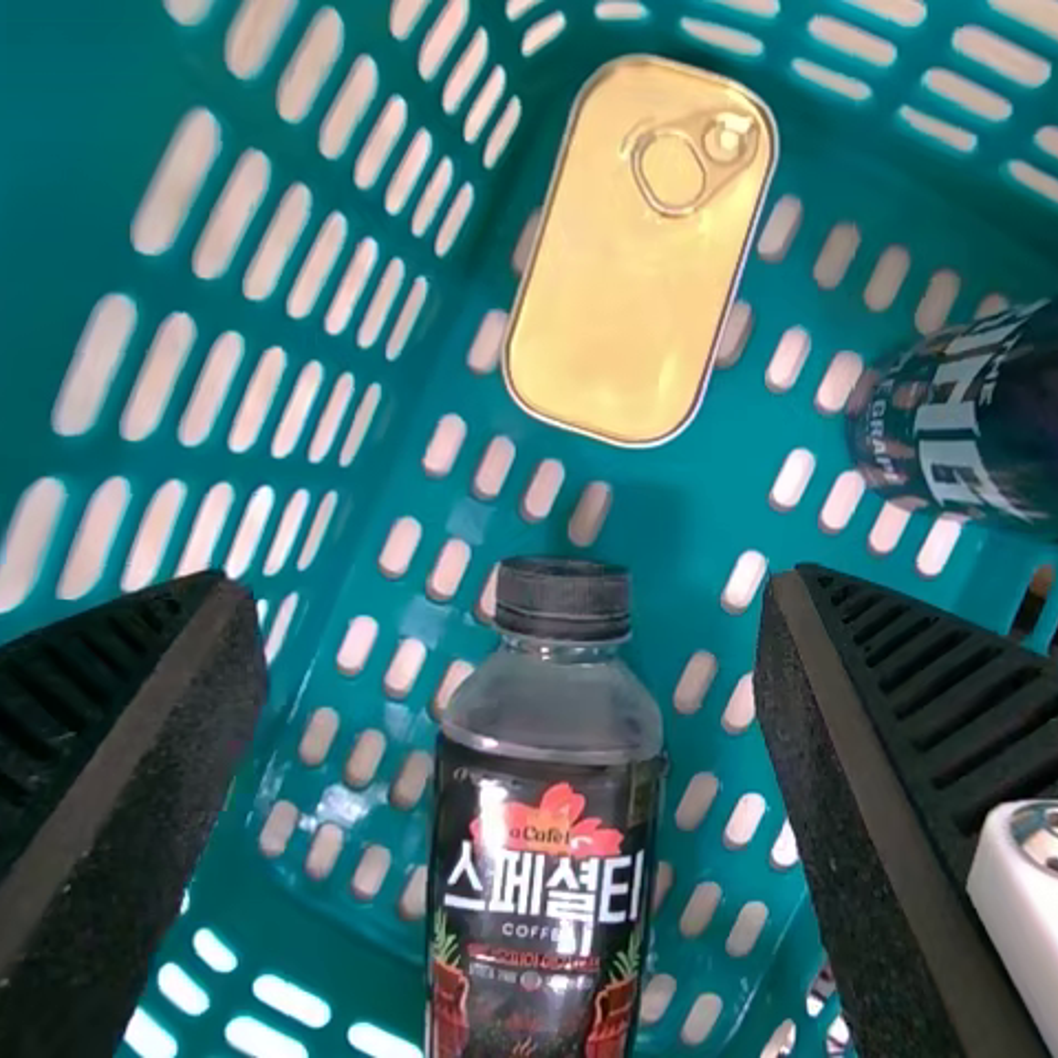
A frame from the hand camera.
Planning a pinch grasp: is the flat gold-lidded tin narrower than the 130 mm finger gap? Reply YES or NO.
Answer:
YES
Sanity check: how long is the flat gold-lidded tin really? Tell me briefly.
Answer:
102 mm, roughly.
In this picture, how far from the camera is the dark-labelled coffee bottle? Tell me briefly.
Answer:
223 mm.
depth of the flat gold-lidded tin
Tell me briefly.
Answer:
The flat gold-lidded tin sits about 230 mm away.
